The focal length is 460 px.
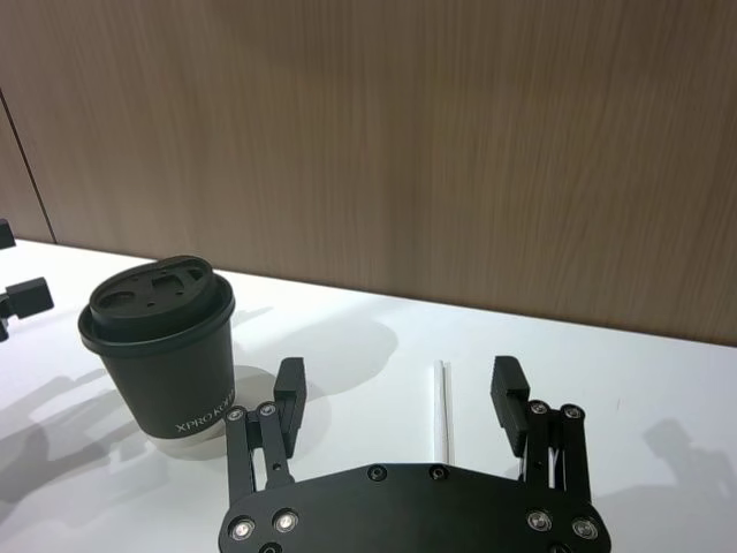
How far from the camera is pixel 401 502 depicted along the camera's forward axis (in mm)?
104

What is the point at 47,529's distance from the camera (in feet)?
0.813

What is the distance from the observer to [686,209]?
0.341 metres

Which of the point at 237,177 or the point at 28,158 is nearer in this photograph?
the point at 237,177

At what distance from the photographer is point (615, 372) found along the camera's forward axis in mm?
354

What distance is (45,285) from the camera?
253 mm

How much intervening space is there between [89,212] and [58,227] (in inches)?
2.64

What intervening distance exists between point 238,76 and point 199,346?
0.894ft

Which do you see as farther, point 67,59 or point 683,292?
point 67,59

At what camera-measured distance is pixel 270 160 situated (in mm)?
446

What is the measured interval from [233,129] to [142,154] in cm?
12.4

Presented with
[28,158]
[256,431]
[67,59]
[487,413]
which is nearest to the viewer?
[256,431]

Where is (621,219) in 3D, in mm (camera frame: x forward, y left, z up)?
(360, -201, 45)

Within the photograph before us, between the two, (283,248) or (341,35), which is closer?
(341,35)

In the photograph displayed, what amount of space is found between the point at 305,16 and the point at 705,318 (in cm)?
41.6

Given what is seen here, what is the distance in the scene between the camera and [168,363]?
0.256 m

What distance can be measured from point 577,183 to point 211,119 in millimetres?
342

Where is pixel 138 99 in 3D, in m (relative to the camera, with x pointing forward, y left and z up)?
(0.461, 0.235, 0.180)

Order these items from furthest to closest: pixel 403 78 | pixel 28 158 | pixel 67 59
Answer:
pixel 28 158, pixel 67 59, pixel 403 78

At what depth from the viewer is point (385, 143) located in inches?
15.68

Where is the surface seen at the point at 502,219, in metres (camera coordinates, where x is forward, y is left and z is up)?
(0.394, -0.116, 0.049)

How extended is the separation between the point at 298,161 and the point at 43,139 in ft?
1.076

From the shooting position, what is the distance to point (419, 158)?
0.393 metres
